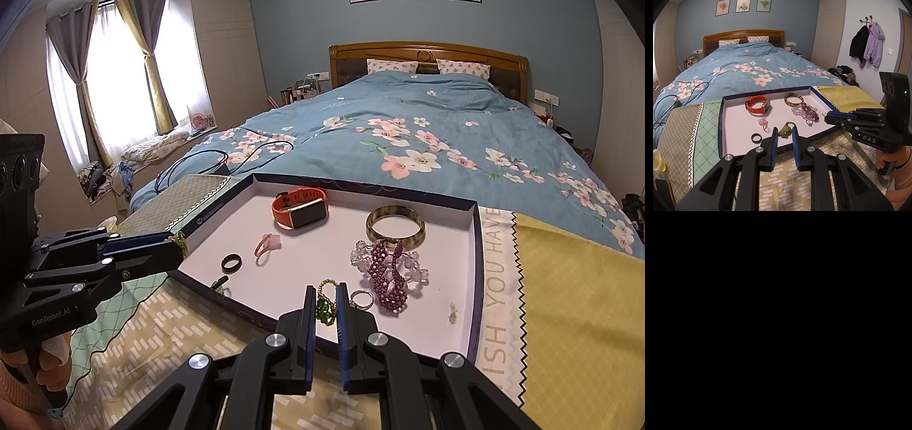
(1) Looking at this photo, what's the depth of the bed located at column 750, row 71?
Solution: 628 mm
(2) Is the tray located at column 721, row 122 farther from the camera than the green pendant located at column 784, row 134, or is it the other way around?
Solution: The tray
(3) Camera-to-table located at column 783, row 179 range?
Solution: 140 mm
(4) The point at column 828, row 26 vs the point at column 834, row 142, which is nearer the lens?
Solution: The point at column 834, row 142
(5) How far from the tray located at column 721, row 122 is the bed located at column 750, row 71?
Solution: 514 mm
(6) So how much further back is the point at column 790, row 137 than the point at column 773, row 153, then?
Solution: 135 mm
(7) Is the point at column 771, row 158 nearer the camera than the point at column 719, row 37 is?
Solution: Yes
(8) how far away is the point at column 870, row 121 from the camera in this shot
Solution: 137 mm
